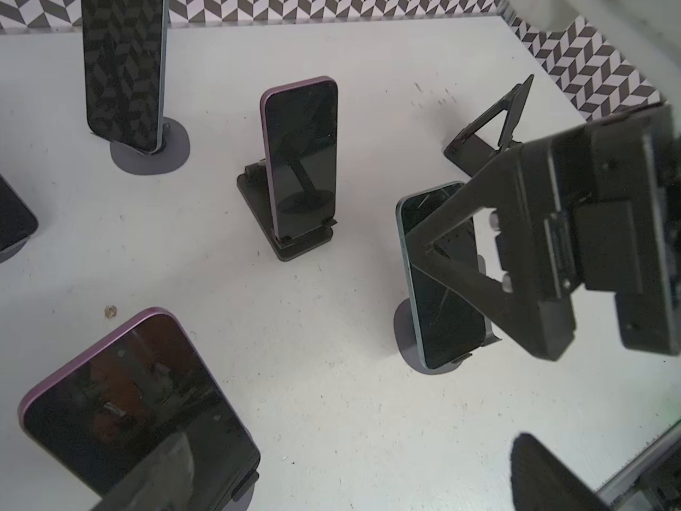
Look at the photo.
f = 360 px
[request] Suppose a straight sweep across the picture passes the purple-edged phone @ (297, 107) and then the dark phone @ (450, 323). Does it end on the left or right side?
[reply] Right.
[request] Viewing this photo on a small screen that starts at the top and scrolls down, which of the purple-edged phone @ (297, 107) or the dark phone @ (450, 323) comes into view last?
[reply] The dark phone.
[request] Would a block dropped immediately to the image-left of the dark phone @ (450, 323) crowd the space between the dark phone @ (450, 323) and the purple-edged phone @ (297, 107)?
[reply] Yes.
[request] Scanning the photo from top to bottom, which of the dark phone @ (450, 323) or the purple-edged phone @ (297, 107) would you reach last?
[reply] The dark phone.
